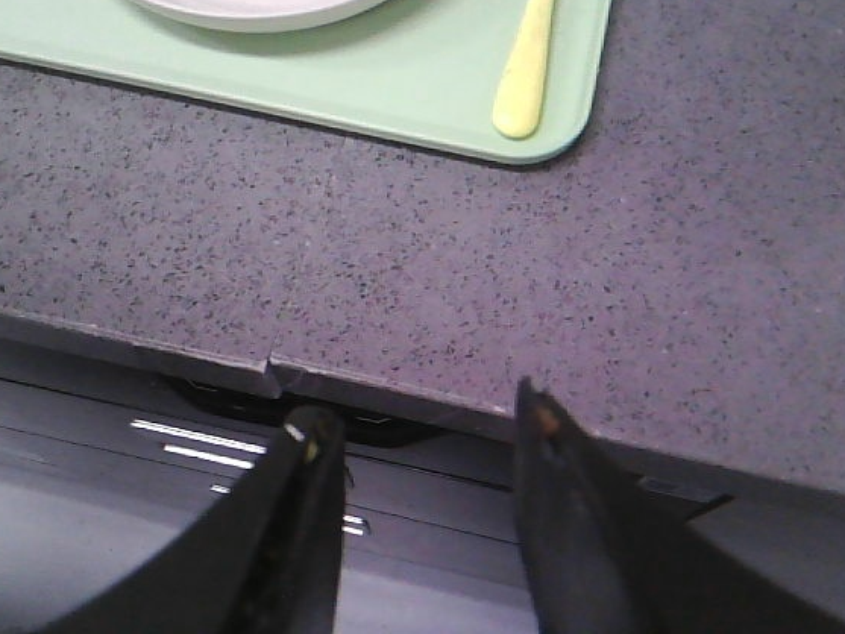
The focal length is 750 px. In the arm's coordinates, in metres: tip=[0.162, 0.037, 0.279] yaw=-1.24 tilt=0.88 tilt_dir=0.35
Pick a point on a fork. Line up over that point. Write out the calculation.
Fork: at (518, 102)
Where the gripper would land: (443, 584)
Gap right in the image: about 0.043 m
Gap up in the image: about 0.207 m
Image right, in the arm's axes = (cos(yaw), sin(yaw)) = (cos(-1.24), sin(-1.24)) = (0.325, -0.946)
Image up, in the arm's axes = (-sin(yaw), cos(yaw)) = (0.946, 0.325)
Move = gap right * image right + gap up * image up = 0.043 * (0.325, -0.946) + 0.207 * (0.946, 0.325) = (0.210, 0.027) m
Goal = tip + move = (0.162, 0.037) + (0.210, 0.027) = (0.372, 0.064) m
Length of the move = sqrt(0.210^2 + 0.027^2) = 0.212 m
Lined up to begin with (within 0.02 m)? 0.212 >= 0.02, so no
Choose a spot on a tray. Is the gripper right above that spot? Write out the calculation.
Tray: at (407, 72)
Where the gripper would land: (443, 584)
Gap right in the image: about -0.010 m
Gap up in the image: about 0.236 m
Image right, in the arm's axes = (cos(yaw), sin(yaw)) = (cos(-1.24), sin(-1.24)) = (0.325, -0.946)
Image up, in the arm's axes = (-sin(yaw), cos(yaw)) = (0.946, 0.325)
Move = gap right * image right + gap up * image up = -0.010 * (0.325, -0.946) + 0.236 * (0.946, 0.325) = (0.220, 0.086) m
Goal = tip + move = (0.162, 0.037) + (0.220, 0.086) = (0.382, 0.123) m
Length of the move = sqrt(0.220^2 + 0.086^2) = 0.236 m
Lined up (within 0.02 m)? 0.236 >= 0.02, so no
